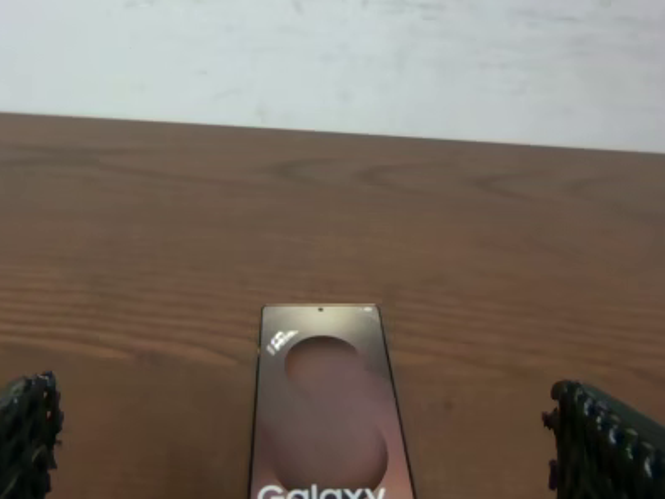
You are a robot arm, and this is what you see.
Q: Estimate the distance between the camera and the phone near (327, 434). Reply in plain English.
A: Roughly 27.4 cm from the viewpoint.
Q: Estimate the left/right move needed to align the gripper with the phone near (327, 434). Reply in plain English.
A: It comes to 0.5 cm to the right.
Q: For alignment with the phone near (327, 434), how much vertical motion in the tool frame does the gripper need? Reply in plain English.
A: Jog 14.7 cm down.
